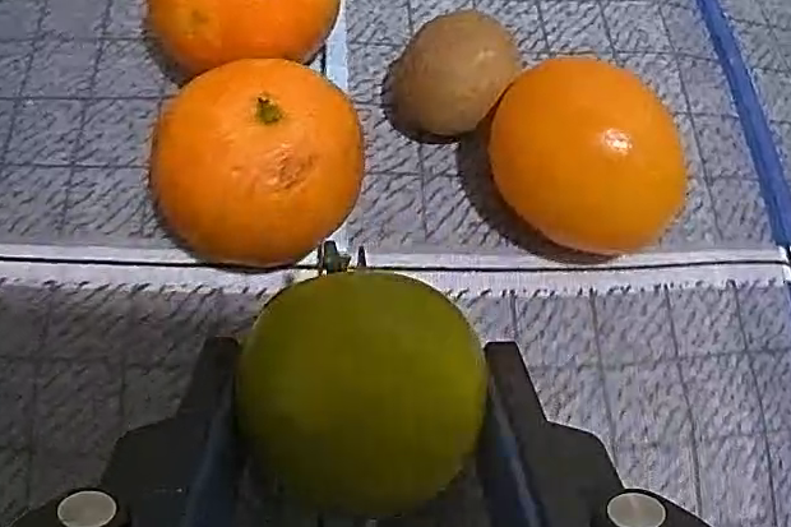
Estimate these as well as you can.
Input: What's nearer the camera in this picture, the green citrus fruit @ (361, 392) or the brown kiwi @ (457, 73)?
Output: Of the green citrus fruit @ (361, 392) and the brown kiwi @ (457, 73), the lower depth value goes to the green citrus fruit.
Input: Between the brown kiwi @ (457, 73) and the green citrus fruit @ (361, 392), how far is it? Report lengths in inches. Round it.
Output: The straight-line distance between the green citrus fruit @ (361, 392) and the brown kiwi @ (457, 73) is 3 in.
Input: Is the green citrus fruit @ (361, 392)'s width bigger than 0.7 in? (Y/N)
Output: Y.
